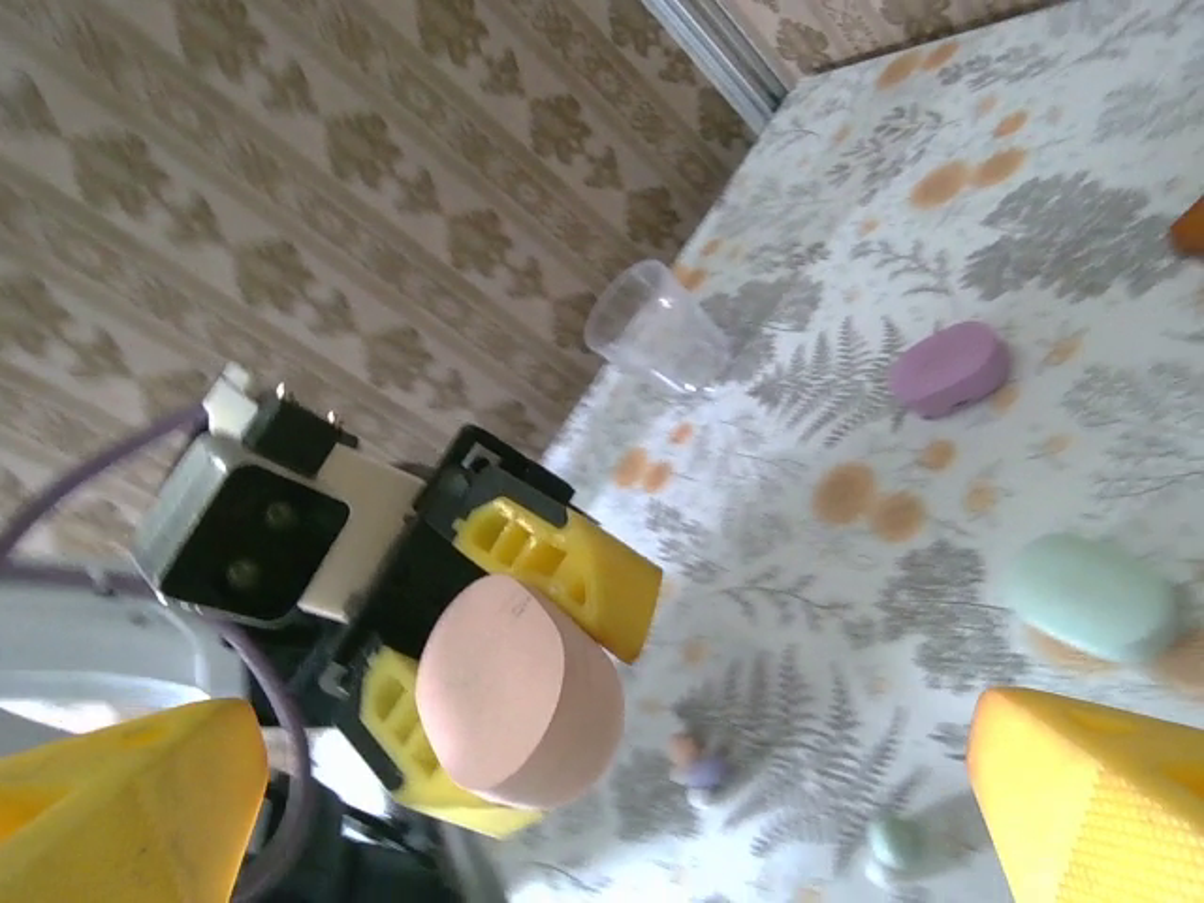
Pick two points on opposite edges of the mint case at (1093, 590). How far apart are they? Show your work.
Physical size ≈ 4.2 cm
Endpoints: (1067, 643), (1116, 546)
Apparent size = √((1116 − 1067)² + (643 − 546)²) = 109 px
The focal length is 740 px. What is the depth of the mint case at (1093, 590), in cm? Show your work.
Distance = focal length × physical size / apparent size = 740 × 4.2 / 109 = 28.5 cm
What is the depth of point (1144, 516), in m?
0.300
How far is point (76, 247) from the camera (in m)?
0.595
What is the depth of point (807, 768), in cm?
35.4
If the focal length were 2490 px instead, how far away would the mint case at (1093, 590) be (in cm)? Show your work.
Distance = focal length × physical size / apparent size = 2490 × 4.2 / 109 = 95.9 cm
